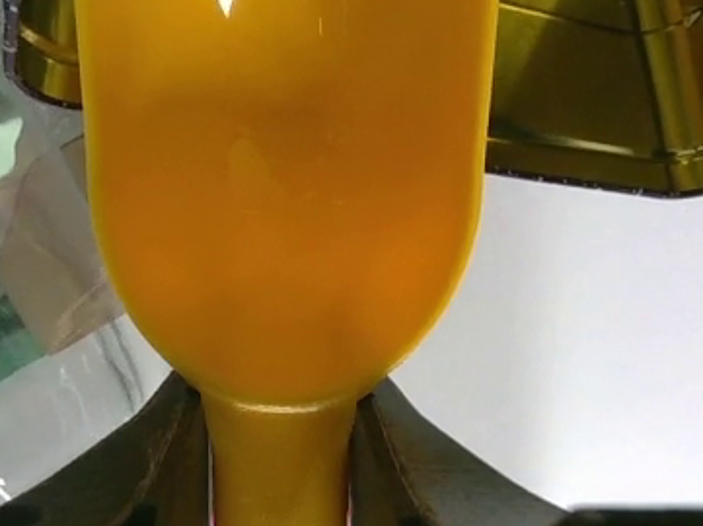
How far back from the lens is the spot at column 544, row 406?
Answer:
approximately 0.669 m
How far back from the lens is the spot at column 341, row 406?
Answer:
approximately 0.119 m
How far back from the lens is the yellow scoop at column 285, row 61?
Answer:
approximately 0.097 m
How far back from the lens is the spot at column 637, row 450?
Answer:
approximately 0.646 m
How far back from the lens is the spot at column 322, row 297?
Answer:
approximately 0.110 m
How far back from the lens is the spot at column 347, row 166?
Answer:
approximately 0.105 m
